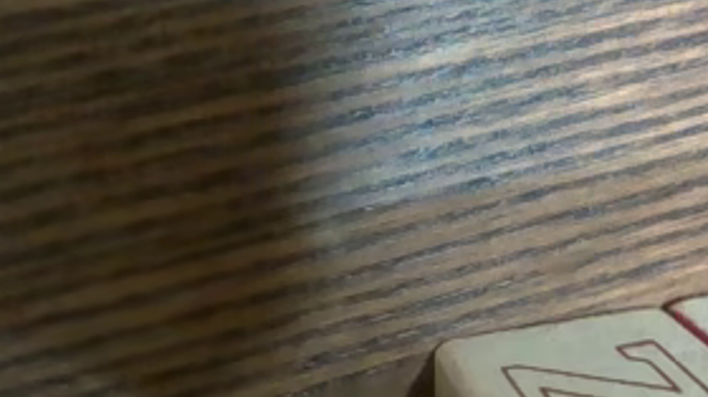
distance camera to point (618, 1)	8.9 cm.
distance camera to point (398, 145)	8.8 cm.
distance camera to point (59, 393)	8.9 cm.
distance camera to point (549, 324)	9.8 cm.
